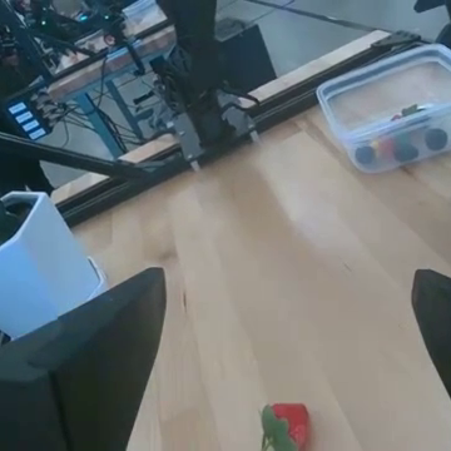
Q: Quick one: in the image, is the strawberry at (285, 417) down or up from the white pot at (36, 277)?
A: Down
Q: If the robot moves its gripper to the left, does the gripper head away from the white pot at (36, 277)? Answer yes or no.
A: No
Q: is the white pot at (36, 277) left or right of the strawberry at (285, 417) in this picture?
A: Left
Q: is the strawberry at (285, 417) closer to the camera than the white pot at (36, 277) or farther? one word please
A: Closer
